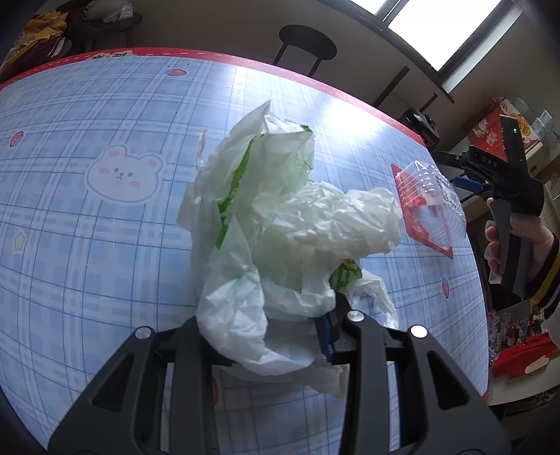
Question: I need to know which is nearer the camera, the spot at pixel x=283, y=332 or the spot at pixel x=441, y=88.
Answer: The spot at pixel x=283, y=332.

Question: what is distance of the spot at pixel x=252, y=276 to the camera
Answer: 2.9 inches.

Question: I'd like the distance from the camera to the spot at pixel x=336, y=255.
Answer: 3.4 inches.

